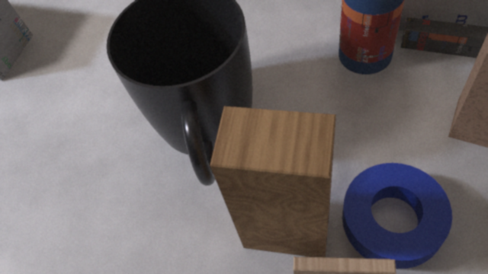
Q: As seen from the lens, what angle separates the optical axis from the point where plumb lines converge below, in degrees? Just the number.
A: 32
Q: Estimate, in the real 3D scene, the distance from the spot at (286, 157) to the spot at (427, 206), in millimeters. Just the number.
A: 134
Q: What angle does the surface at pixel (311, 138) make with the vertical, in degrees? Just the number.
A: 90
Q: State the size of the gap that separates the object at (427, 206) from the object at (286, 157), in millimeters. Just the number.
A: 9
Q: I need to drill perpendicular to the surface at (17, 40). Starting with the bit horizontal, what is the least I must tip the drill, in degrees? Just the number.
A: 0
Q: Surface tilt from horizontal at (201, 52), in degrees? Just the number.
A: 84
